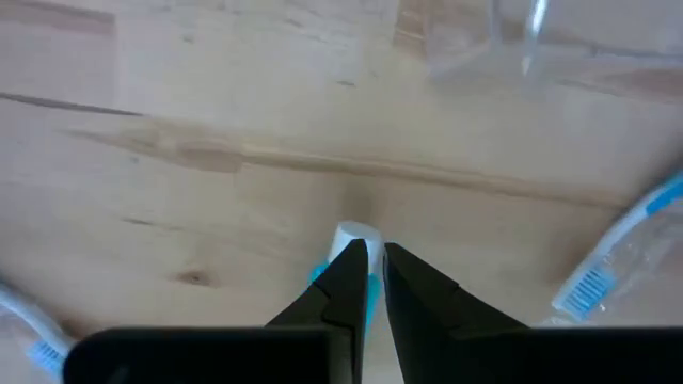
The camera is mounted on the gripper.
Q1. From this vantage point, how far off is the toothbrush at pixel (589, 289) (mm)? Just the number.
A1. 172

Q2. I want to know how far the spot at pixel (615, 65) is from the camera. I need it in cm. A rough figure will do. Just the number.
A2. 16

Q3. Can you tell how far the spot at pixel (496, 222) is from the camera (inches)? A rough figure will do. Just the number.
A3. 7

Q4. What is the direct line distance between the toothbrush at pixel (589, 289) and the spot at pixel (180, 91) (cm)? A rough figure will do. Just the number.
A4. 22

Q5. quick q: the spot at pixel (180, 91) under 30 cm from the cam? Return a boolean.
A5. true

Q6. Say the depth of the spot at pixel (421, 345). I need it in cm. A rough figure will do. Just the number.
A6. 7

